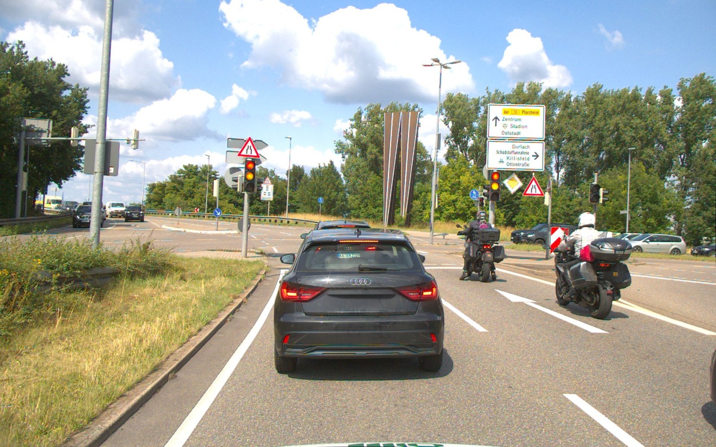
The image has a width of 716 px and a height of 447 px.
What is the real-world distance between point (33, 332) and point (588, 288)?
8040 mm

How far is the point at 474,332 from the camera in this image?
830 cm

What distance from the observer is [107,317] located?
774 cm

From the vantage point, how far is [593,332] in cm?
849

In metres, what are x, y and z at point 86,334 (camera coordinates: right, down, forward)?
(-3.13, 1.23, 6.80)

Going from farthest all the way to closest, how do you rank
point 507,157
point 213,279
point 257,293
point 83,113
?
1. point 83,113
2. point 507,157
3. point 213,279
4. point 257,293

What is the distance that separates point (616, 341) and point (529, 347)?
1.36m

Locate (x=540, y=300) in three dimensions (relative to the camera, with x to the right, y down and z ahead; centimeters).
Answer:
(341, 149, 1164)

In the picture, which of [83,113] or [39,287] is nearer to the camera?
[39,287]

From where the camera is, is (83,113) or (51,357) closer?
(51,357)

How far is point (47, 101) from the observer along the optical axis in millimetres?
42880

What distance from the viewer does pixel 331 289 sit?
5.71 metres

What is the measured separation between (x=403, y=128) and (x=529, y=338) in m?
57.6

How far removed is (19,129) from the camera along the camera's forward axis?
117 ft

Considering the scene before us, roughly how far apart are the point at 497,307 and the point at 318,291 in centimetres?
575

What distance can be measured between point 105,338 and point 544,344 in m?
5.20

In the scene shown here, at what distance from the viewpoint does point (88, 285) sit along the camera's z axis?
9.56m

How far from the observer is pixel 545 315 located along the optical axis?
9.94 meters

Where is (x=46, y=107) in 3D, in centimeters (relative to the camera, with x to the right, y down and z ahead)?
(-2249, -758, 4271)

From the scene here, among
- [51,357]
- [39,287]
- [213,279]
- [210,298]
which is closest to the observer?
[51,357]

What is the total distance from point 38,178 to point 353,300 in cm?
6167

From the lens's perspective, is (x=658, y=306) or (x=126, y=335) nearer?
(x=126, y=335)

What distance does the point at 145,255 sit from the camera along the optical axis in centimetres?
1207
